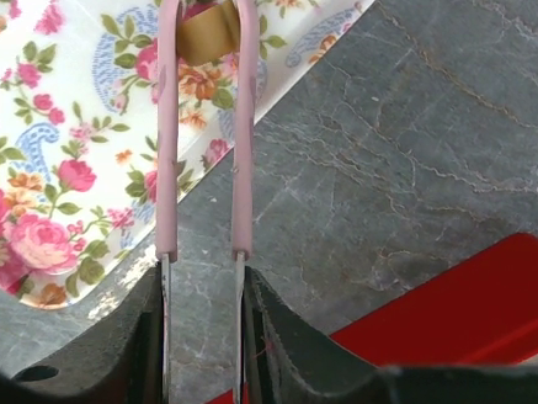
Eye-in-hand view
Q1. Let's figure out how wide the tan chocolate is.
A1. 15 mm

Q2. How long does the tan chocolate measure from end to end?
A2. 21 mm

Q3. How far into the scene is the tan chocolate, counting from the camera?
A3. 152 mm

